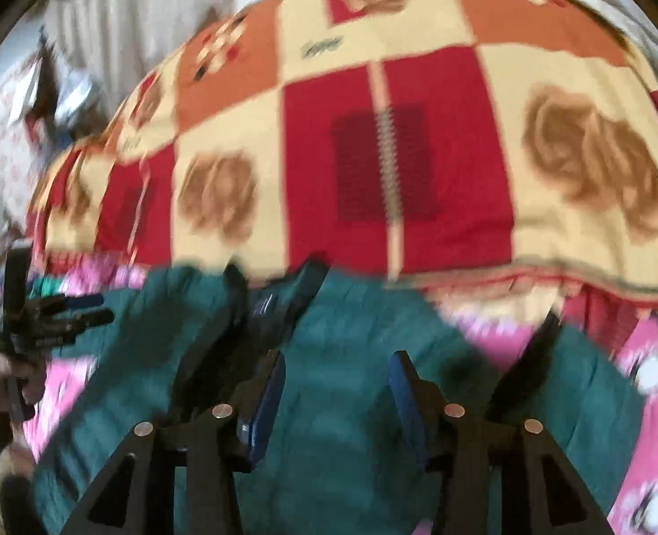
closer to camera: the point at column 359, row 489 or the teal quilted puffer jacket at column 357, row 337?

point at column 359, row 489

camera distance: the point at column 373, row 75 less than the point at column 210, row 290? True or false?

True.

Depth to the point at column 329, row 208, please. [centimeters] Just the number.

32.8

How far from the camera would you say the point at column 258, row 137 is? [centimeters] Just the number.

35.5

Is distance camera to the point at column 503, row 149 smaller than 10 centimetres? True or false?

False.

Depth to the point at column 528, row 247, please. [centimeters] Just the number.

23.2

